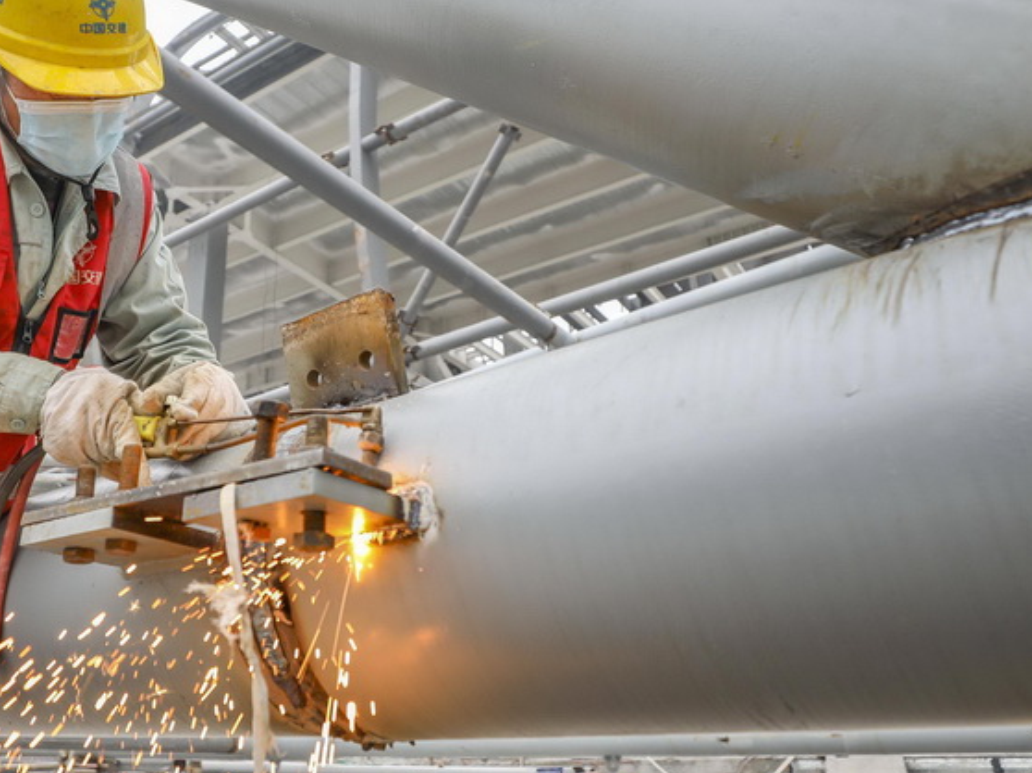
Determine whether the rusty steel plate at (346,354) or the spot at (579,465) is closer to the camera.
spot at (579,465)
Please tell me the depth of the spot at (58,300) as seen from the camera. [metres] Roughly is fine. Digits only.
2.5
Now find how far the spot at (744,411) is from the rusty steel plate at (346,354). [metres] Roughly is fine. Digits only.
0.7
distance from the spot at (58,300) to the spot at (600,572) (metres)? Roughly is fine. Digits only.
1.3
